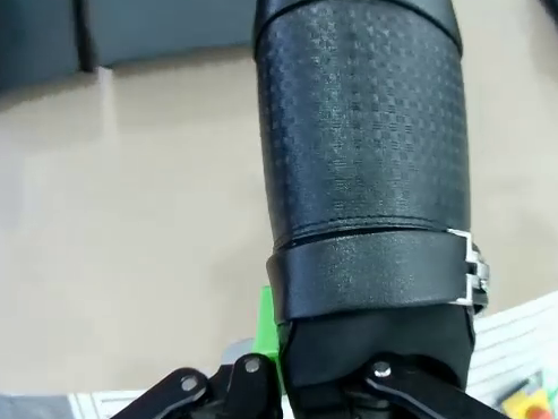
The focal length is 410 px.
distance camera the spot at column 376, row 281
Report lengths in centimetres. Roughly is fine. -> Approximately 10 centimetres.
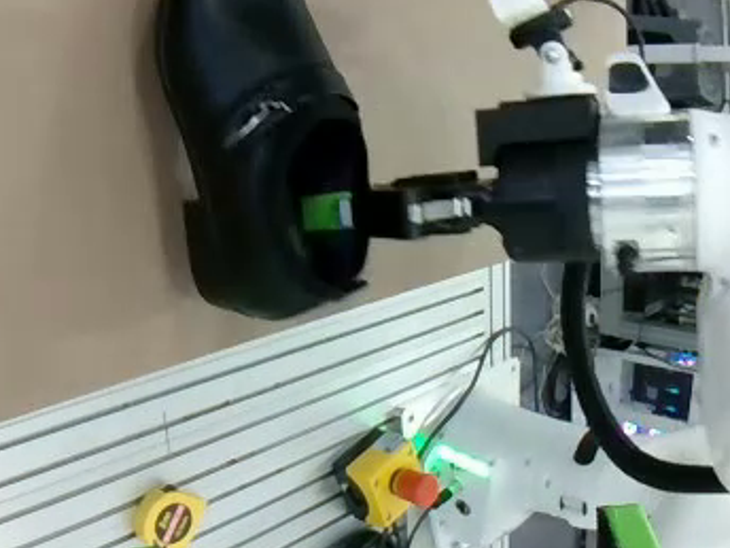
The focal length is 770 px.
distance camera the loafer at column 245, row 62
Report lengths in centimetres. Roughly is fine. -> Approximately 42 centimetres.
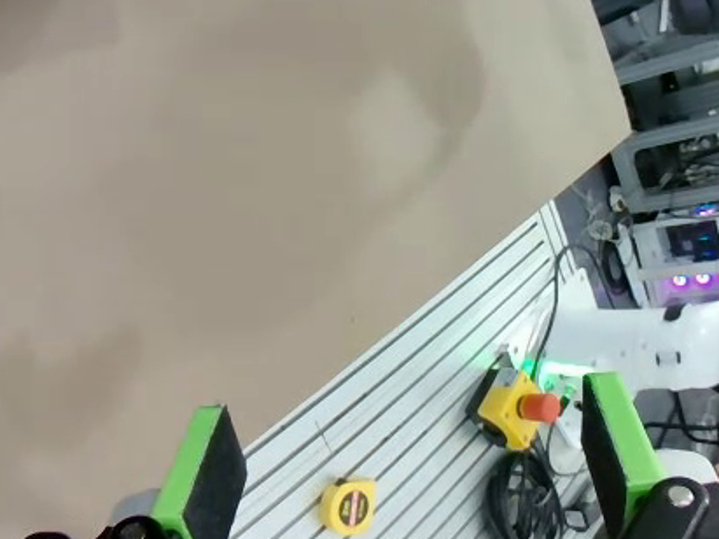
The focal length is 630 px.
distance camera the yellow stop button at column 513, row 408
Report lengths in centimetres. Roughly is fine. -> Approximately 76 centimetres.
